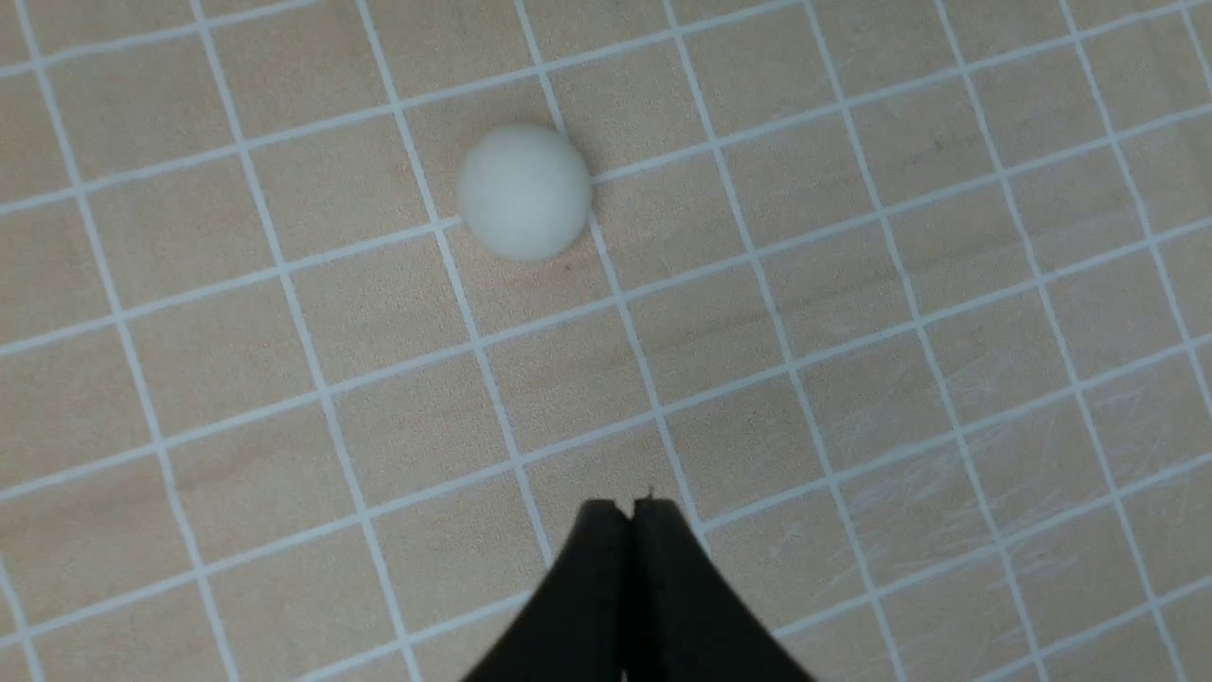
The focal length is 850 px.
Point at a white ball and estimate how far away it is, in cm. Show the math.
Location: (524, 190)
Opposite edges: (477, 143), (573, 240)
Apparent span = √((573 - 477)² + (240 - 143)²) = 136 px
Physical span ≈ 3.9 cm
Distance = focal length × physical span / apparent span = 850 × 3.9 / 136 = 24.4 cm
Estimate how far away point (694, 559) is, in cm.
9.7
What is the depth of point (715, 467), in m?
0.276
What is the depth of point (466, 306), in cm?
26.8
